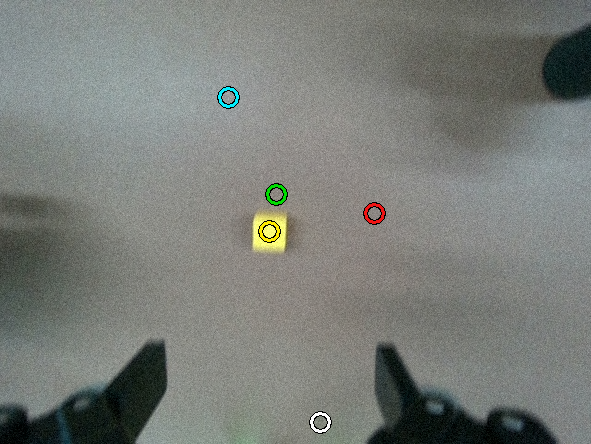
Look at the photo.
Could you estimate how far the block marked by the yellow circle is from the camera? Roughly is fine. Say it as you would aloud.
twenty-one inches

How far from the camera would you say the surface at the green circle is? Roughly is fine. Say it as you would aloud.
twenty-three inches

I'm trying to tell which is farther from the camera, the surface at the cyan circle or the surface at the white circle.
the surface at the white circle

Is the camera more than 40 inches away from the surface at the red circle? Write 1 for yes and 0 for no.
0

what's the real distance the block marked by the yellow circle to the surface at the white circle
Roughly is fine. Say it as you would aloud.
fifteen inches

